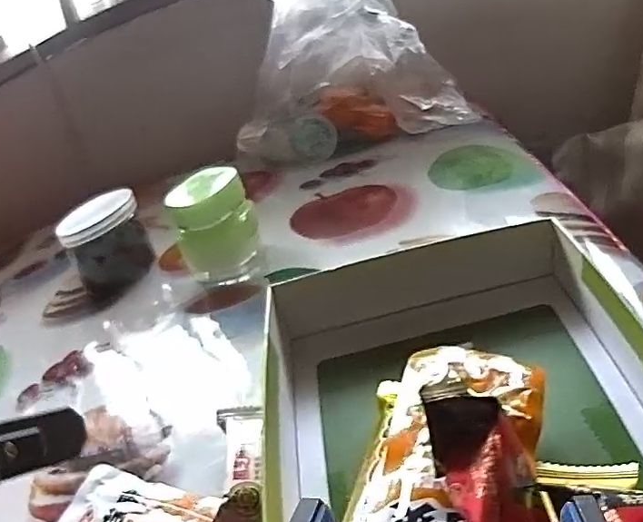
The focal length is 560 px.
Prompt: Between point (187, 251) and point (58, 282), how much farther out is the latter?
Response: About 106 mm

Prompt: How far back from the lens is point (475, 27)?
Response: About 604 mm

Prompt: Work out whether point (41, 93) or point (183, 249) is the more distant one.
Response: Point (41, 93)

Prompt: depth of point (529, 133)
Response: About 652 mm

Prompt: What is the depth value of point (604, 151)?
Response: About 578 mm

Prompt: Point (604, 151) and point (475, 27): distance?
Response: About 210 mm

